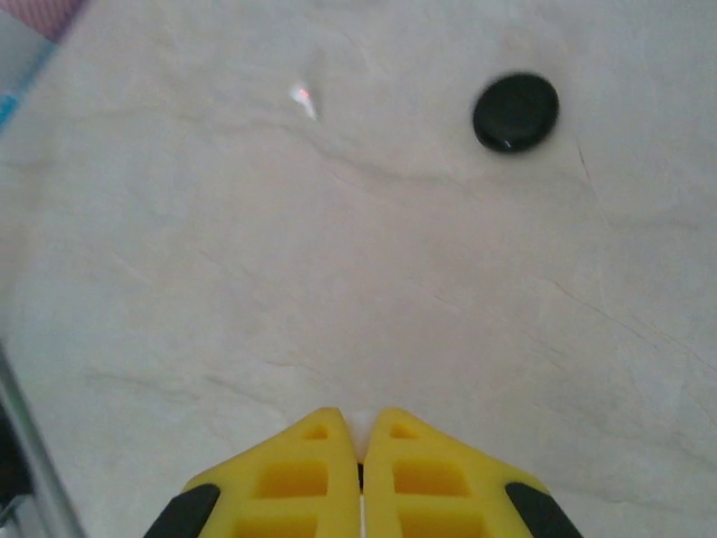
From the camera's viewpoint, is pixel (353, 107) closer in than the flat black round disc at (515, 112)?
nope
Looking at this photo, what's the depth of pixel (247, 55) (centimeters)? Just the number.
37.0
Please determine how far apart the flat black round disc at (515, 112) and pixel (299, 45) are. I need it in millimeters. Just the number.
189
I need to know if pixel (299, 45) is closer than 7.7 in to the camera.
nope
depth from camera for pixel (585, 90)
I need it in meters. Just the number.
0.258
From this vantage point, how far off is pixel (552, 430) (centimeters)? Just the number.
23.5
